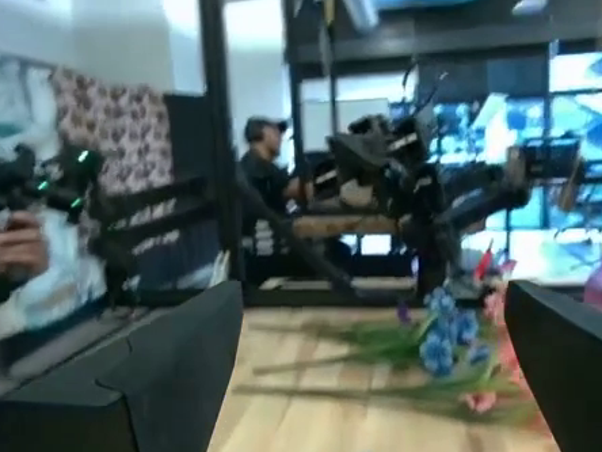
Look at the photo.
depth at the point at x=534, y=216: 139.0 inches
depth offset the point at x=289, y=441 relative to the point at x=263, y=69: -111.7 inches
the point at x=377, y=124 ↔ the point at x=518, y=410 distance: 15.4 inches
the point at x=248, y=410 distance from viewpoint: 18.3 inches
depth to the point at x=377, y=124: 23.8 inches
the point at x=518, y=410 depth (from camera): 16.0 inches
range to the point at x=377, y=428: 16.2 inches
